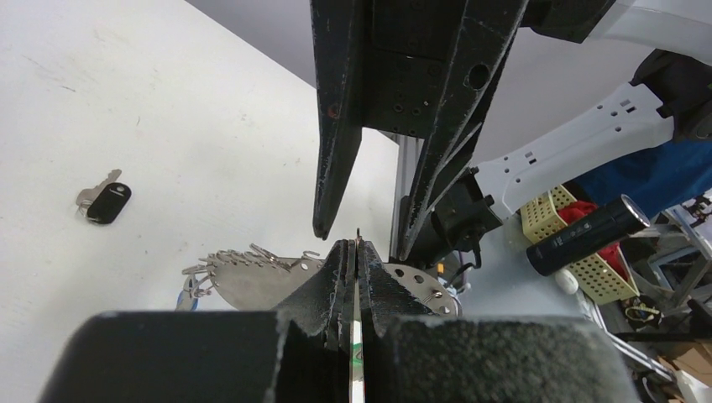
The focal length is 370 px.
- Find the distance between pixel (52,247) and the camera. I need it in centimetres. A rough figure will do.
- roughly 28 cm
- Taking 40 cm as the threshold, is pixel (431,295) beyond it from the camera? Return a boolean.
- false
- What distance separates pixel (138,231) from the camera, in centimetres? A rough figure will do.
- roughly 33 cm
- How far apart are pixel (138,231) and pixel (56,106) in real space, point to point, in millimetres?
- roughly 156 mm
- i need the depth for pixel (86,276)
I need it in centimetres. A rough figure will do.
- roughly 29 cm
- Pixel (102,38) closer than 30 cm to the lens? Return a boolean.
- false
